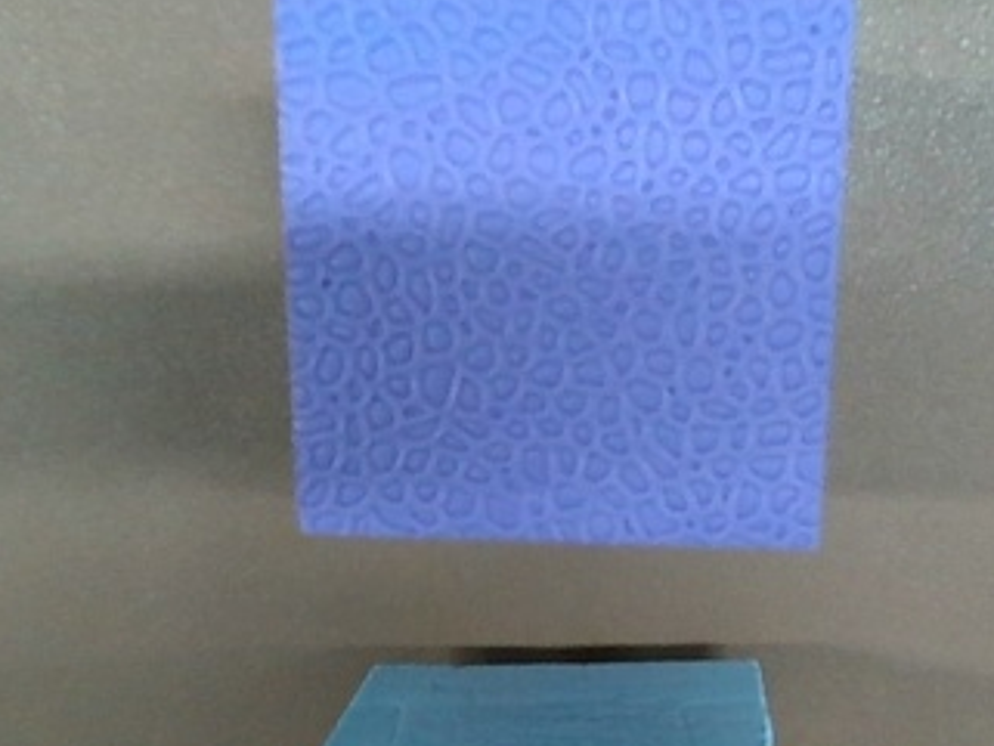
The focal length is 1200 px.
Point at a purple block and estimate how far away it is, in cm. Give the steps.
Position in the image: (562, 190)
Endpoints: (287, 257), (835, 268)
Span in the image = √((835 - 287)² + (268 - 257)²) = 548 px
Real span ≈ 5.7 cm
Depth = focal length · real span / span in the image = 1200 · 5.7 / 548 = 12.5 cm
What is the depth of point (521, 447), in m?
0.130
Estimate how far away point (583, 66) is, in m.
0.118
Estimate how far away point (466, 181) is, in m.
0.122
